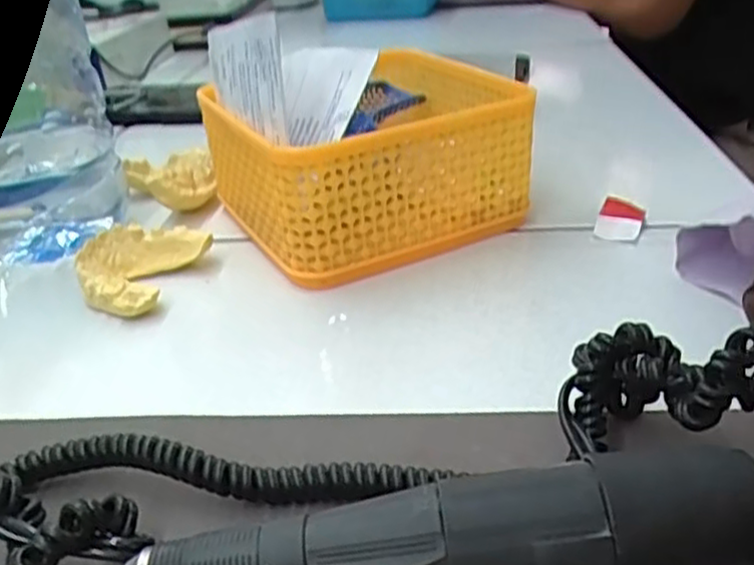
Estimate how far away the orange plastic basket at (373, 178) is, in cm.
36.3
